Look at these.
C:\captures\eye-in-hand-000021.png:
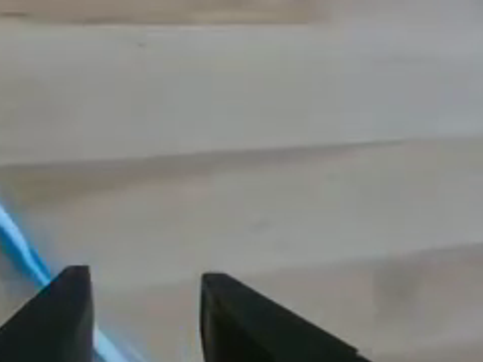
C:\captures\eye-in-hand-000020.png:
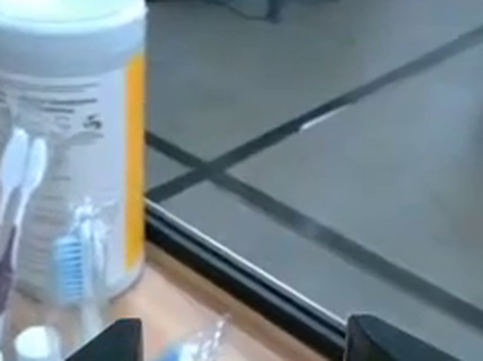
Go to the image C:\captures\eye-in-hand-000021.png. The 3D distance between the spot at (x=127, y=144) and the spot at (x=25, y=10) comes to 0.05 m.
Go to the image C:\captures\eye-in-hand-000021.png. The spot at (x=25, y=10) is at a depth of 0.19 m.
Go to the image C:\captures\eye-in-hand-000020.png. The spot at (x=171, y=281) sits 0.52 m from the camera.
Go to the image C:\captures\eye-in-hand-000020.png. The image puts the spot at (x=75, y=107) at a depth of 0.40 m.
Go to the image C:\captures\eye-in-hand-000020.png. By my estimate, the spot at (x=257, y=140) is 2.48 m from the camera.
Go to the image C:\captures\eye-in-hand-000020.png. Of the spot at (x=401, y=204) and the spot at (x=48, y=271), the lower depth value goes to the spot at (x=48, y=271).
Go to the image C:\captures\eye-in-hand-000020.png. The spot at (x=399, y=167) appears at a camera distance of 2.42 m.
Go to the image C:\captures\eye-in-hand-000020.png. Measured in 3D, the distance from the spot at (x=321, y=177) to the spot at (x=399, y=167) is 0.30 m.
